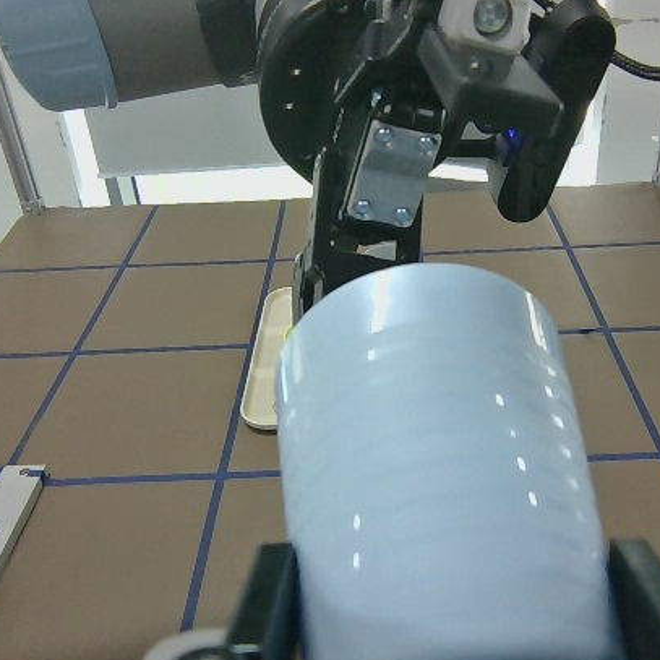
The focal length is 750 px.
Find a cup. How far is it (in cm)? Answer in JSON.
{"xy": [433, 472], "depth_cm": 13.3}
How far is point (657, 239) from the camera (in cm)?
123.1
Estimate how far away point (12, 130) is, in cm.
130.0
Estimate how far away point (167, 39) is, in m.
0.347
